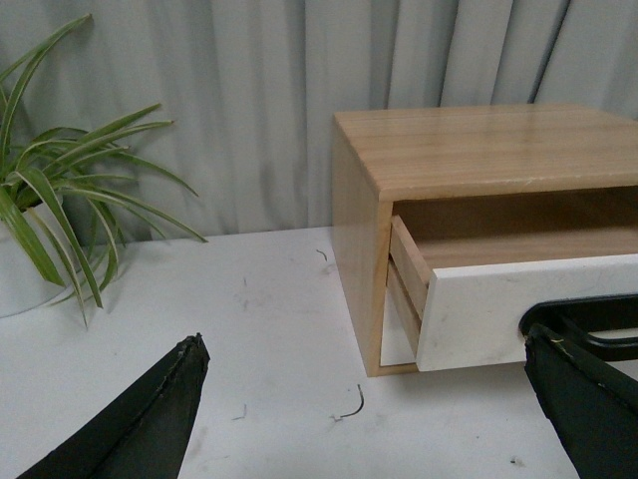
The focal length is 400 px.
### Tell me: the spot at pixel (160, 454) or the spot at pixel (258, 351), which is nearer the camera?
spot at pixel (160, 454)

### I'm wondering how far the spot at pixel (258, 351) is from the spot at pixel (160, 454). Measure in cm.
37.1

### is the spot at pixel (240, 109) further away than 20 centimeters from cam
Yes.

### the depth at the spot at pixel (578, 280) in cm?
23.4

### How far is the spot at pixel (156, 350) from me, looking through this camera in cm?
44.0

